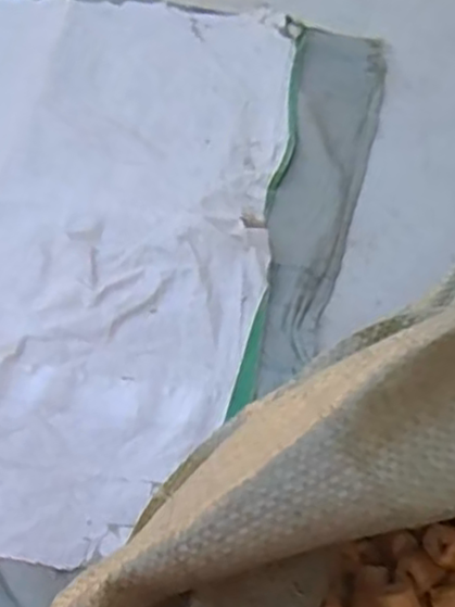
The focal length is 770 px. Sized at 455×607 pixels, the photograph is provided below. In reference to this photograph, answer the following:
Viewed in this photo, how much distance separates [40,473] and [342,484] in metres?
0.637

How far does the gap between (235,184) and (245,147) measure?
95mm

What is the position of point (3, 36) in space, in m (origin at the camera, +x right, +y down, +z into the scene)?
(-0.428, -0.509, 1.479)

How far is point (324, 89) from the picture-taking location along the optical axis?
54.08 inches

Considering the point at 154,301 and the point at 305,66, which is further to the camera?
the point at 305,66

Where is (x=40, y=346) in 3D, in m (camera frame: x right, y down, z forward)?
(-0.237, 0.055, 0.958)

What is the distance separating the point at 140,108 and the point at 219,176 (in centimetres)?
22.4

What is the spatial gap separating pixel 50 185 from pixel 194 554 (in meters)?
0.986

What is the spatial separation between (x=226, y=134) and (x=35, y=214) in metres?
0.358

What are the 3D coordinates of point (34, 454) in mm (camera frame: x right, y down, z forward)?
(-225, 176, 873)

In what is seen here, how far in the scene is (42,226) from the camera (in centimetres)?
110.7

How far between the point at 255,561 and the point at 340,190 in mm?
997

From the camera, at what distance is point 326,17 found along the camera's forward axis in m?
1.525

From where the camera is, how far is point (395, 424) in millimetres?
281

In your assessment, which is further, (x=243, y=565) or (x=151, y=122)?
(x=151, y=122)

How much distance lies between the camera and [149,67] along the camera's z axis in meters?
1.415

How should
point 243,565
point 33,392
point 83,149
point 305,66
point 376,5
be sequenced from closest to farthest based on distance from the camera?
point 243,565
point 33,392
point 83,149
point 305,66
point 376,5

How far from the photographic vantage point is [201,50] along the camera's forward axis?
1.452 m

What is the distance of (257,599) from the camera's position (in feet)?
1.084

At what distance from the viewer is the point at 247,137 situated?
1.293 metres

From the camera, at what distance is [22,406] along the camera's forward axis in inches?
35.65

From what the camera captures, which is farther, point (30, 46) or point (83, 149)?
point (30, 46)

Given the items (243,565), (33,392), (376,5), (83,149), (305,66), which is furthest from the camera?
(376,5)
